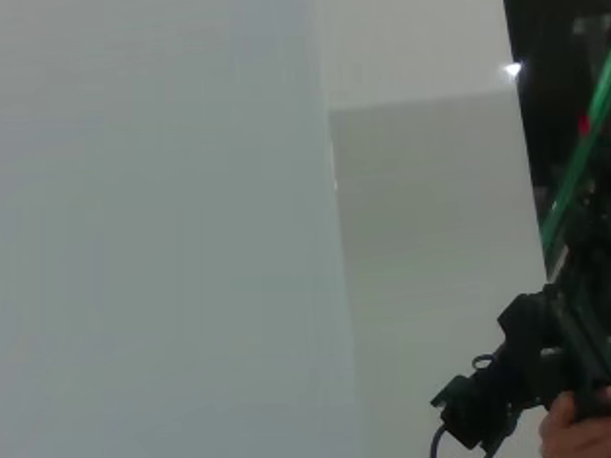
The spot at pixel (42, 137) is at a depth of 96 centimeters.
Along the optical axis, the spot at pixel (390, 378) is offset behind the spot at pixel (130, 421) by 117 centimeters.
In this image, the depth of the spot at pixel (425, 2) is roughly 230 centimeters.
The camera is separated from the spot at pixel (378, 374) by 204 centimeters.
